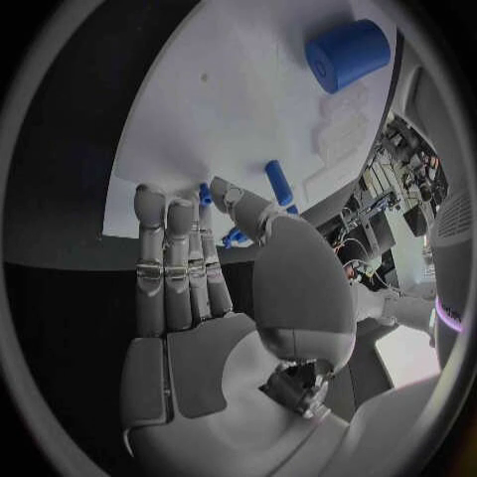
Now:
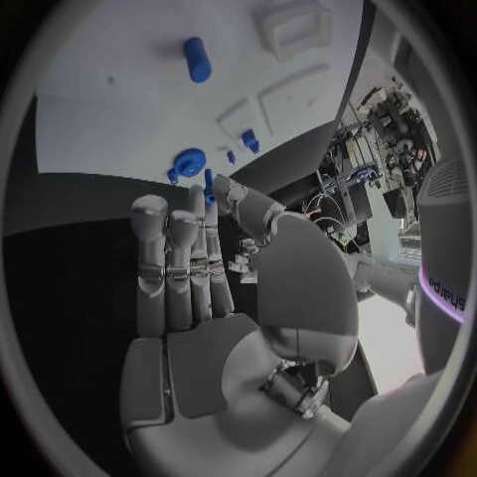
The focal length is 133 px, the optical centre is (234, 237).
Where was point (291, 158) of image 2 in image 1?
[320, 211]
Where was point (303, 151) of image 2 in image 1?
[330, 203]
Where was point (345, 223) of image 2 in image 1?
[369, 254]
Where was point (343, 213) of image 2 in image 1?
[366, 246]
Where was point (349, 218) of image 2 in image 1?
[373, 249]
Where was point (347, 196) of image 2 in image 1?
[369, 228]
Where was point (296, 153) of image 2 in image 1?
[325, 206]
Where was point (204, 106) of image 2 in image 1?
[264, 192]
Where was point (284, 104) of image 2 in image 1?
[322, 180]
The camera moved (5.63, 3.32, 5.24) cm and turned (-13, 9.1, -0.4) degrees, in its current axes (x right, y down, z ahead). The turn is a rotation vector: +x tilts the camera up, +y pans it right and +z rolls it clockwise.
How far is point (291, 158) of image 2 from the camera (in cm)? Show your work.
Same point in image 1: (320, 211)
Lens distortion: too large to triangulate
Depth by eye ≈ 38.0 cm
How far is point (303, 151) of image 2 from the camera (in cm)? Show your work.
Same point in image 1: (330, 203)
Lens distortion: too large to triangulate
Depth by eye ≈ 35.4 cm
